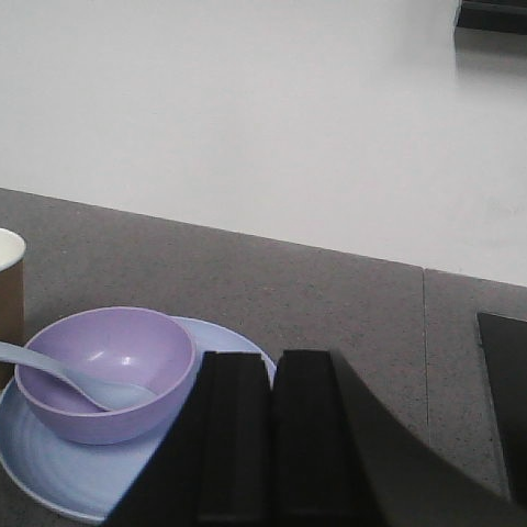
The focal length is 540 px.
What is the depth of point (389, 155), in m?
0.70
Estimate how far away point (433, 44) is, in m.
0.64
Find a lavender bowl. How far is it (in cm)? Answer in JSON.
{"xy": [129, 345], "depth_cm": 48.6}
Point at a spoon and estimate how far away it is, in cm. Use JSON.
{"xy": [109, 395], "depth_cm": 45.0}
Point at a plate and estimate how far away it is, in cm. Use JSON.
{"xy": [77, 480], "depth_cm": 38.8}
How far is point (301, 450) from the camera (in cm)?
8.3
